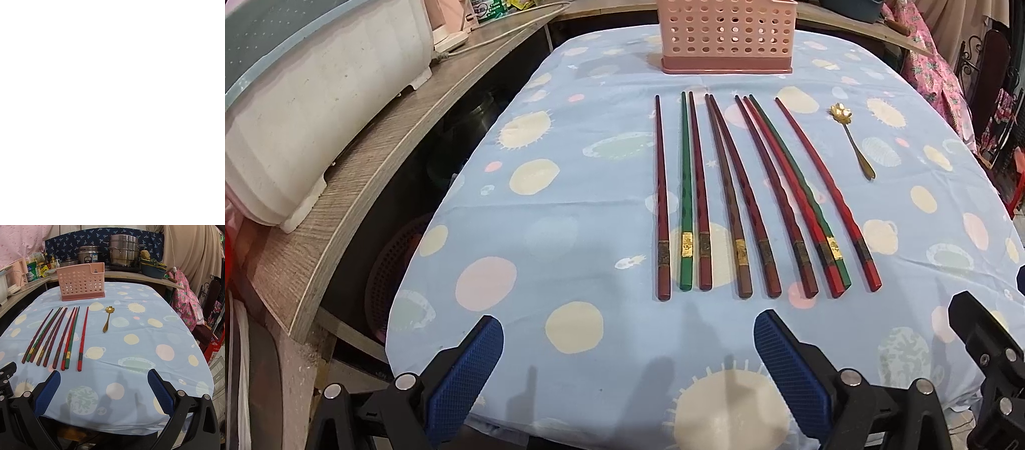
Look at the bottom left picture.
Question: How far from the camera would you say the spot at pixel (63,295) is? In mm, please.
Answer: 391 mm

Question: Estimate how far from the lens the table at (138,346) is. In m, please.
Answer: 0.233 m

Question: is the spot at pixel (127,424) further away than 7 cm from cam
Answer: yes

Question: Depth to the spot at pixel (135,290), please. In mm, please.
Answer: 512 mm

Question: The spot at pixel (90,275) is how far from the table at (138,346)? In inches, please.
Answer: 12.2 in

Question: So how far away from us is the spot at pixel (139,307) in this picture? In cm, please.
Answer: 36.1 cm

